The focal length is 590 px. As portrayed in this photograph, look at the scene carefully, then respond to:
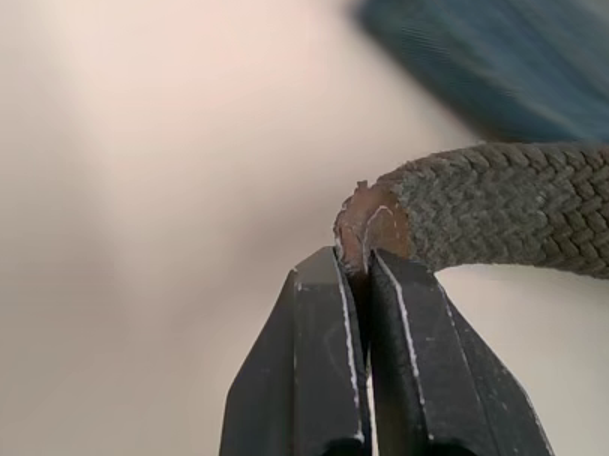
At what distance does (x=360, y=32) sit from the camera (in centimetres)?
18.9

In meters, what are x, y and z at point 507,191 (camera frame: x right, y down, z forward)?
(0.044, -0.008, 0.131)

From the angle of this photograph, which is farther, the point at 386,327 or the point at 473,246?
the point at 473,246

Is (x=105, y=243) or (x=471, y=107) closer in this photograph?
(x=105, y=243)

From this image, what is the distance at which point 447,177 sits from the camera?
124mm

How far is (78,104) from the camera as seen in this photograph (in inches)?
5.71

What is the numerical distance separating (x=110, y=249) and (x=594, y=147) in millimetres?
113

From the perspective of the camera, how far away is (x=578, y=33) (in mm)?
221

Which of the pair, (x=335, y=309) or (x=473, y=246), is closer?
(x=335, y=309)

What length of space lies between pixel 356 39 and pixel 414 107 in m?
0.029

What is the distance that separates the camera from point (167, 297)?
127 millimetres

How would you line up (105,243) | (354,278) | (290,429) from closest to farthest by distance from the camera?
(290,429) → (354,278) → (105,243)

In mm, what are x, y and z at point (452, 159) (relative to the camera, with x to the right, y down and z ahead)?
(31, -14, 126)

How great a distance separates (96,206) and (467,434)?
3.92 inches

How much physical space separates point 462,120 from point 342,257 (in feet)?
0.353

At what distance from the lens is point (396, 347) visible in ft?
0.230

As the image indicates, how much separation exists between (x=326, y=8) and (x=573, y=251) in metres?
0.107

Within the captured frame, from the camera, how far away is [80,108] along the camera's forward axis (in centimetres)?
14.5

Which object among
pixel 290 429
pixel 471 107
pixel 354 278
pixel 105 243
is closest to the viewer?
pixel 290 429

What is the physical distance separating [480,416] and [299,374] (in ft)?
0.065

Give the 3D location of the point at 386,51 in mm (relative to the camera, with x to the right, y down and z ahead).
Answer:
(25, -55, 188)

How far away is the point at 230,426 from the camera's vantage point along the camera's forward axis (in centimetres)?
6.3

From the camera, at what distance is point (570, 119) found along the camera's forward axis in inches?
7.63
